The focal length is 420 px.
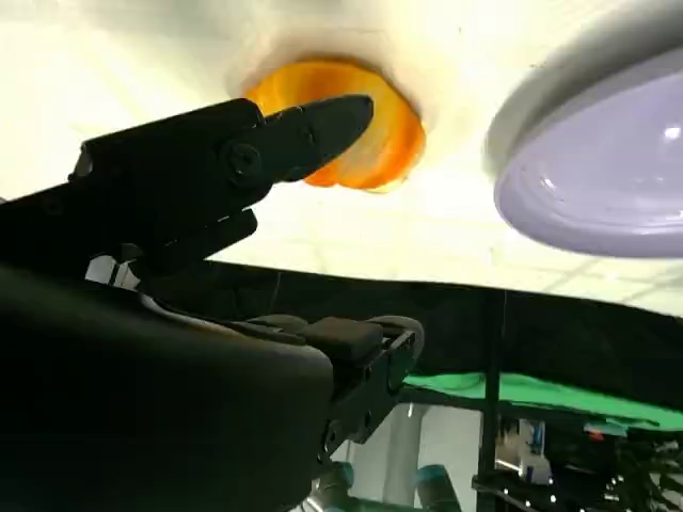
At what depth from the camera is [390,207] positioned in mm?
328

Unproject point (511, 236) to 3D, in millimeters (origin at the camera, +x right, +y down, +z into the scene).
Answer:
(141, -20, 347)

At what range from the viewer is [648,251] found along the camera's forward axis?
0.28 metres

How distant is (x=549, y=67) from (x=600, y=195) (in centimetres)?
12.0

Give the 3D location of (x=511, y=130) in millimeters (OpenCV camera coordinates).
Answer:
(90, -68, 220)

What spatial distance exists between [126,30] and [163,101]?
0.05m

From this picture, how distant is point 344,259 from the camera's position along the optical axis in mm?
467

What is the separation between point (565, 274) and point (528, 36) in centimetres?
31.5

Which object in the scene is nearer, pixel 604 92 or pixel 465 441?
pixel 604 92

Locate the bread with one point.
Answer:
[368,132]

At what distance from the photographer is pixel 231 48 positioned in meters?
0.19

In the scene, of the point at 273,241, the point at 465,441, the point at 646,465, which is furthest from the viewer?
the point at 646,465

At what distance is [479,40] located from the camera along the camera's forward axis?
0.552 feet

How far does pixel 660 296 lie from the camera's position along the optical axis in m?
0.43

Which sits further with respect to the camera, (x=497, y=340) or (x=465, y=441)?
(x=465, y=441)

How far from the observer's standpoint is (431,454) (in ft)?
6.88

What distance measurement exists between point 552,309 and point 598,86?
2.428ft

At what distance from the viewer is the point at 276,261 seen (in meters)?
0.51
